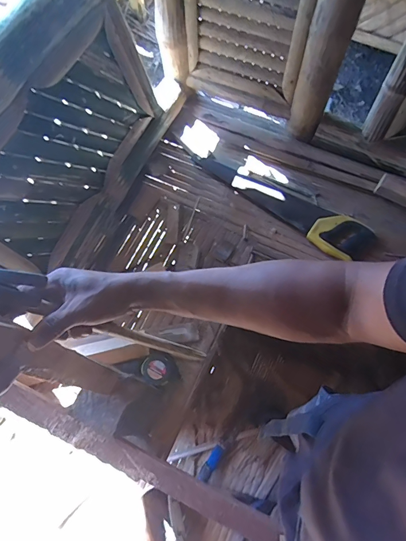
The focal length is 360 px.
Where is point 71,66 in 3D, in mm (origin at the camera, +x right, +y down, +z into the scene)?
(-309, -479, 842)

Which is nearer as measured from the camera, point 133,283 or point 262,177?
point 133,283

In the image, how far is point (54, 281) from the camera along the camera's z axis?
38.9cm

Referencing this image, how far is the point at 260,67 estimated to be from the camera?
1.084 meters

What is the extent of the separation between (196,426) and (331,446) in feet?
3.275

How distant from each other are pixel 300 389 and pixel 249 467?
32.6 cm

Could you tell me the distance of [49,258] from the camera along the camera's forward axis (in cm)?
92.5

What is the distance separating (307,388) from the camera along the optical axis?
1.327 m

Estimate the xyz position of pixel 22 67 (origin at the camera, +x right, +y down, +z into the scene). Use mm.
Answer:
(-363, -408, 723)

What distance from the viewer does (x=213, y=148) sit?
122.8 cm

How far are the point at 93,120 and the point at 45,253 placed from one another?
374 millimetres

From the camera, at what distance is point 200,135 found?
1.252 metres

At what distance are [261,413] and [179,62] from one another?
125.9cm

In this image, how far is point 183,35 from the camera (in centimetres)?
108.1

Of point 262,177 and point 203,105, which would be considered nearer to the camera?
point 262,177

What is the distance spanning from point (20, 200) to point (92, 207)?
0.229 m

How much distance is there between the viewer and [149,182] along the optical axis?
1.181 metres

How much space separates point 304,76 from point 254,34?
18.2 centimetres

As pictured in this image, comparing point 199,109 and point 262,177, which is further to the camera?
point 199,109

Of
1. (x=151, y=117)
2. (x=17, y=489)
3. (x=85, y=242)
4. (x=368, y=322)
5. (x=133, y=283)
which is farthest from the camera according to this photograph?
(x=17, y=489)

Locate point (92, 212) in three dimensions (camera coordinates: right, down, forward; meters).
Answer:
(-0.316, -0.167, 1.028)

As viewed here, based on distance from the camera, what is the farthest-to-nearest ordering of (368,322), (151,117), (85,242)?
(151,117), (85,242), (368,322)

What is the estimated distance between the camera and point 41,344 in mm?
356
